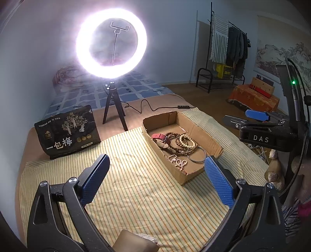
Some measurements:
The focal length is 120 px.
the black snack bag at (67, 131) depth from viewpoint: 32.9cm.
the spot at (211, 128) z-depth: 50.9cm.
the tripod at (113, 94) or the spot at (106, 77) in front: The spot at (106, 77).
